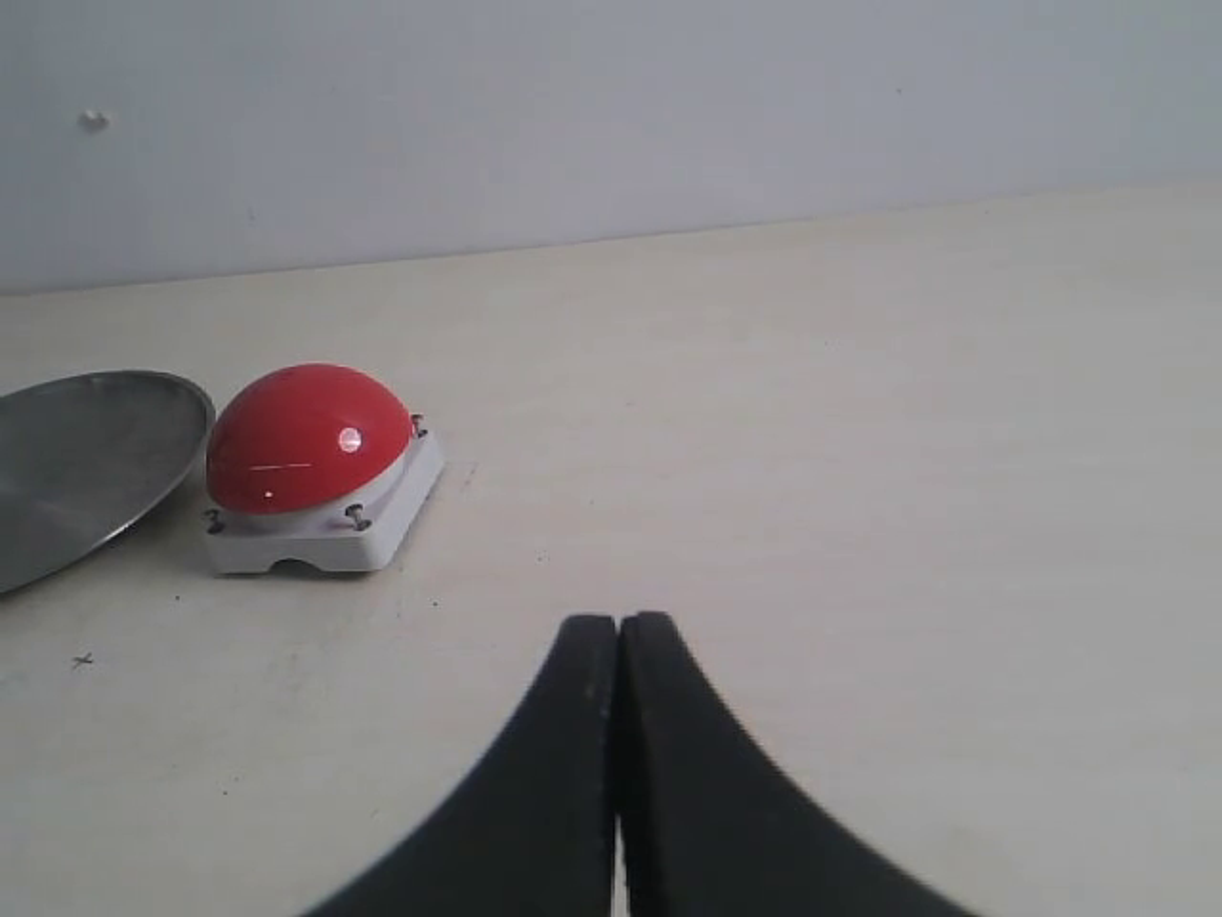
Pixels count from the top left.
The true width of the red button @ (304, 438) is 10.6 cm.
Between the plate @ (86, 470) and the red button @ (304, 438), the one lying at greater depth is the plate.
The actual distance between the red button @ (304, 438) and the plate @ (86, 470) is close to 19.2 cm.
